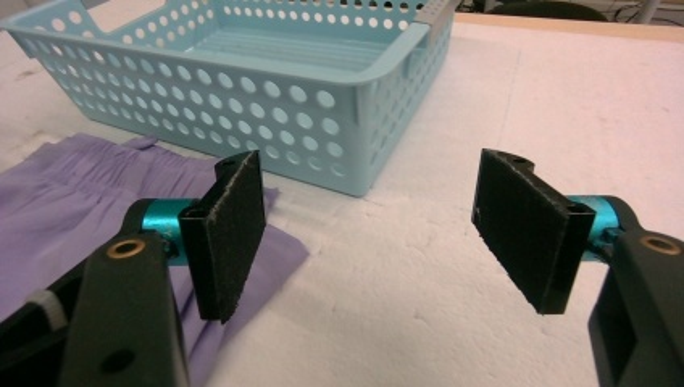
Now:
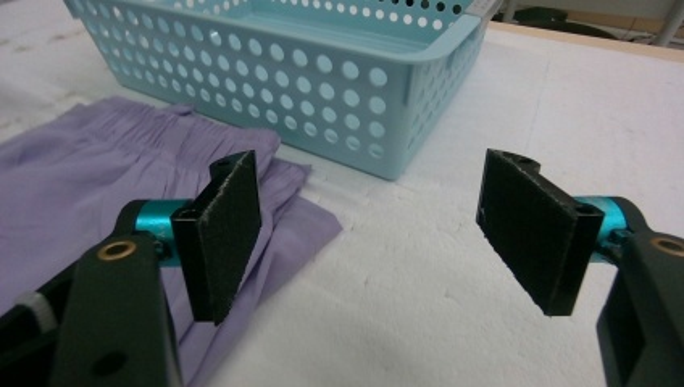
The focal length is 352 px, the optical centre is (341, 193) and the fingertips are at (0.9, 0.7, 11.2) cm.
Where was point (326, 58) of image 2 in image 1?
[273, 84]
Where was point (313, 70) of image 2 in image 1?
[263, 95]
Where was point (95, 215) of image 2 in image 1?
[56, 264]
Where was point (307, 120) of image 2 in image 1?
[267, 143]
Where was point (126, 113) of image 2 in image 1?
[86, 153]
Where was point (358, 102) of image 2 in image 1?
[312, 124]
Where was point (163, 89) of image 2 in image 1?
[128, 121]
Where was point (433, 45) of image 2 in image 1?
[379, 61]
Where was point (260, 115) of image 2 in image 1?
[223, 140]
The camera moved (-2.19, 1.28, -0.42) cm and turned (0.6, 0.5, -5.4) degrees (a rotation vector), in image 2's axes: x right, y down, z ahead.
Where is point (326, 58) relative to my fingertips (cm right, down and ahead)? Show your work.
Same point in image 1: (273, 84)
Lens distortion: small
With the camera's turn undone = (273, 84) rotated by (-0.6, -0.5, 5.4) degrees = (280, 82)
Parallax in x = 280 - 326 = -46 px
Pixels from centre = 280 - 341 = -61 px
Depth = (focal length * move right - pixels from centre * move ahead) / parallax = (352 * (-2.19) - (-61) * (-0.42)) / (-46) = (-770.88 - 25.62) / (-46) = -796.5 / (-46) = 17.3 cm
Right of the camera = (x - centre x) * depth / focal length = (326 - 341) * 17.3 / 352 = -0.7 cm
Down from the camera = (y - centre y) * depth / focal length = (58 - 193) * 17.3 / 352 = -6.6 cm
From the fingertips = (right, down, depth) - fingertips = (-0.7, -6.6, 17.3) - (0.9, 0.7, 11.2) = (-1.6, -7.3, 6.1) cm
Would closing now pinch that exact spot? no
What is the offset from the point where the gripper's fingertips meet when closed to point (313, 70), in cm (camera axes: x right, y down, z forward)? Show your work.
Same point in image 1: (263, 95)
Lens distortion: small
With the camera's turn undone = (263, 95) rotated by (-0.6, -0.5, 5.4) degrees = (269, 92)
Parallax in x = 269 - 313 = -44 px
Pixels from centre = 269 - 341 = -72 px
Depth = (focal length * move right - pixels from centre * move ahead) / parallax = (352 * (-2.19) - (-72) * (-0.42)) / (-44) = (-770.88 - 30.24) / (-44) = -801.12 / (-44) = 18.2 cm
Right of the camera = (x - centre x) * depth / focal length = (313 - 341) * 18.2 / 352 = -1.4 cm
Down from the camera = (y - centre y) * depth / focal length = (70 - 193) * 18.2 / 352 = -6.4 cm
From the fingertips = (right, down, depth) - fingertips = (-1.4, -6.4, 18.2) - (0.9, 0.7, 11.2) = (-2.3, -7.1, 7.0) cm
Would closing now pinch that exact spot? no
